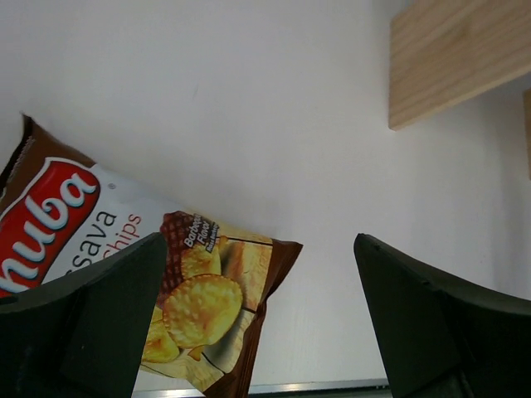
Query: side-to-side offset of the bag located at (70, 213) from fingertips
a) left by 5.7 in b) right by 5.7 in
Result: a
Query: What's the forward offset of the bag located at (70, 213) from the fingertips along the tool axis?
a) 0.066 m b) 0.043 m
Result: a
